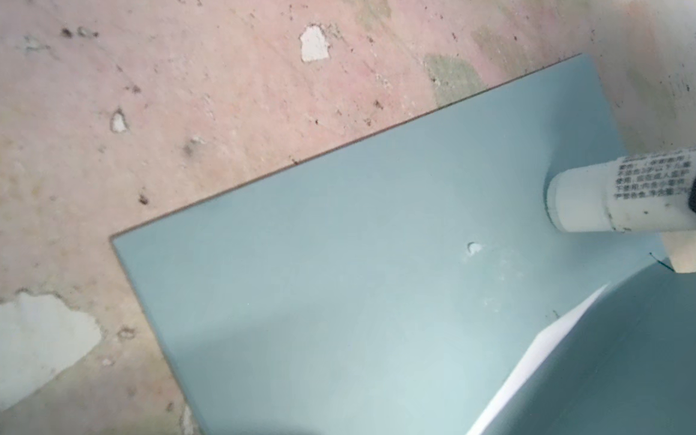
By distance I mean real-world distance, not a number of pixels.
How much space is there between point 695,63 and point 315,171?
301 millimetres

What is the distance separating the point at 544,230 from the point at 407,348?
2.98 inches

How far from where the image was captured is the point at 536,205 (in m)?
0.157

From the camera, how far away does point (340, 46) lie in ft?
0.425

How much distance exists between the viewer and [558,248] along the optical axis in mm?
157

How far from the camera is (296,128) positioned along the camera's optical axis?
0.376 ft

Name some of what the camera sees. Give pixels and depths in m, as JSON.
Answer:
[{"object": "white glue stick", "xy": [600, 198], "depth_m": 0.137}, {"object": "letter", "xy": [529, 379], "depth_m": 0.135}]

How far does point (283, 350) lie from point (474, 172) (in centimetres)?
8.9

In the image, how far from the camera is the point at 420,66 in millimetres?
146

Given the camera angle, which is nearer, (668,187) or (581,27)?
(668,187)

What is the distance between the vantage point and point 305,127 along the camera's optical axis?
11.6cm

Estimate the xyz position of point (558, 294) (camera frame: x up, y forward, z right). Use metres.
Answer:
(-0.027, 0.151, 0.078)

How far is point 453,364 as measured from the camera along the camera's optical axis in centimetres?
12.1

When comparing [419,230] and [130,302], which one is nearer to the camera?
[130,302]

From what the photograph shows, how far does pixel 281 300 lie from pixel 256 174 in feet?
0.102

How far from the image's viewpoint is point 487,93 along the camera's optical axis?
6.30 inches

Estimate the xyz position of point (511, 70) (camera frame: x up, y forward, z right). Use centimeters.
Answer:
(5.5, 17.3, 6.6)

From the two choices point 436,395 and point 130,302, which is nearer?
point 130,302
